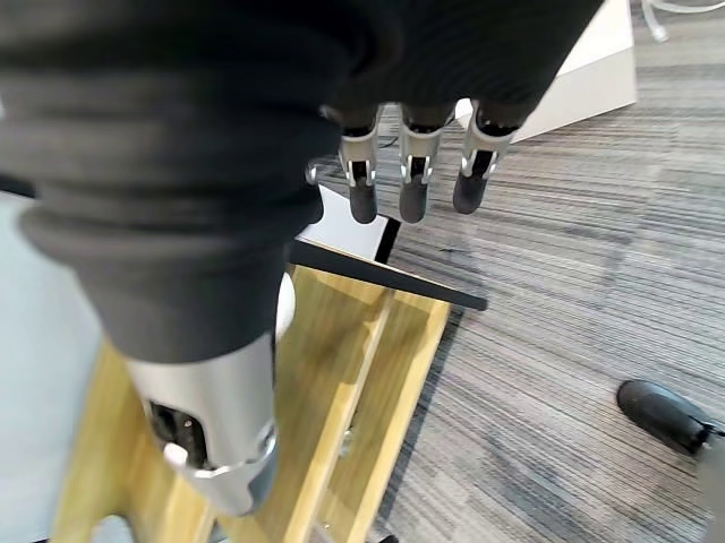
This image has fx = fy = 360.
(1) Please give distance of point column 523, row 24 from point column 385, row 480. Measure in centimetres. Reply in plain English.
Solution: About 72.7 centimeters.
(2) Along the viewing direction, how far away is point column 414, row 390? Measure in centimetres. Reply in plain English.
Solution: Depth: 65.3 centimeters.
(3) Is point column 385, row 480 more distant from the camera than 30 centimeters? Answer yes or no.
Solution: Yes
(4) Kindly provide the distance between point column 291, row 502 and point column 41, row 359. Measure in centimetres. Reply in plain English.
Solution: Looks like 38.4 centimeters.
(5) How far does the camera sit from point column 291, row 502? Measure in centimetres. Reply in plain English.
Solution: Close to 53.2 centimeters.
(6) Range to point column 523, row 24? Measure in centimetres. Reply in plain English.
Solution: It's roughly 5.9 centimeters from the lens.
